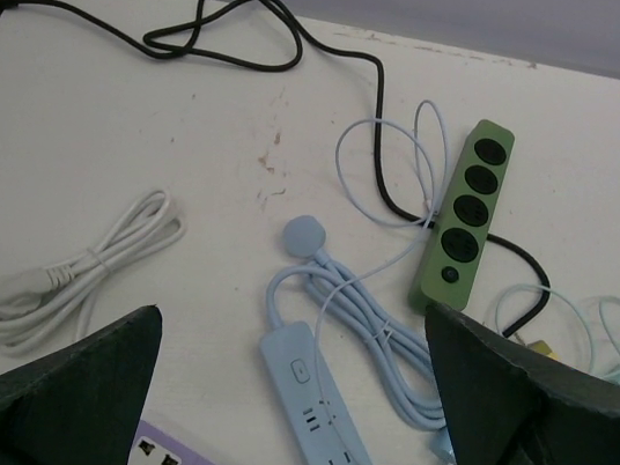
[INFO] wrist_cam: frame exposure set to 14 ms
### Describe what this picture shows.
Several power strips and bundled cables lie on a scuffed white surface, with two dark gripper fingers reaching in from the bottom of the view.

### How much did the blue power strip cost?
I can't tell its price from the photo.

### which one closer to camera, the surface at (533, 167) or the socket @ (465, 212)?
The socket @ (465, 212)

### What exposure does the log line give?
The log line gives an exposure of 14 ms.

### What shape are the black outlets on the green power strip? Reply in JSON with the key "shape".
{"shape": "round"}

